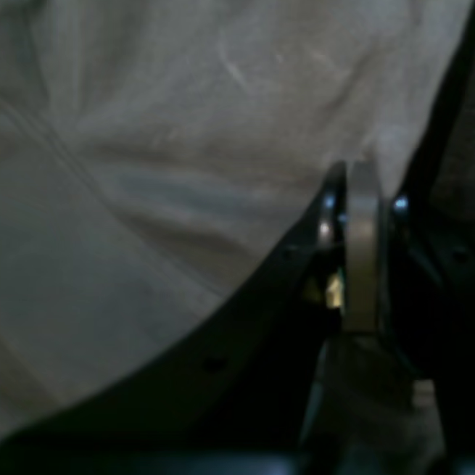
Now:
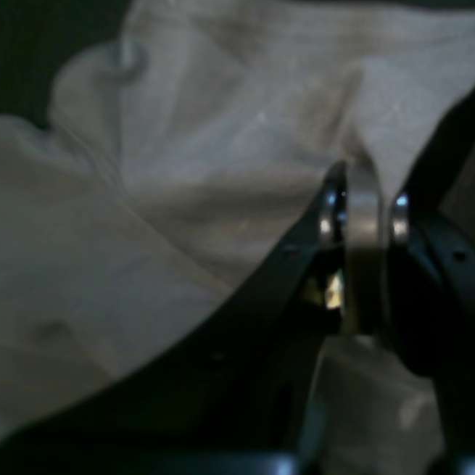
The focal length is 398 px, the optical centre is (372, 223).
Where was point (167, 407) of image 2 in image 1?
on the gripper
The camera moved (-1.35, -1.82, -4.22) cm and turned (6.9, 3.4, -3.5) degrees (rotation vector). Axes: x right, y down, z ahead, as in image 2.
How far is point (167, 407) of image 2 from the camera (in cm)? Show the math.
In image 1: it moves with the camera, so can't triangulate
Estimated depth ≈ 5.0 cm
